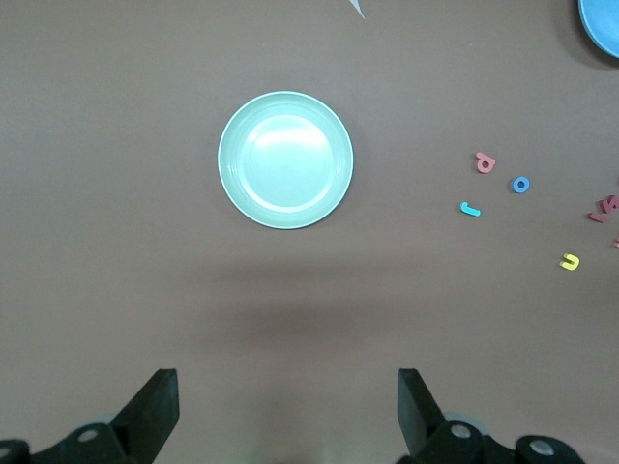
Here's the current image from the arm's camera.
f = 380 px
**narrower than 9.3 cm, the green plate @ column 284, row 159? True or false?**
False.

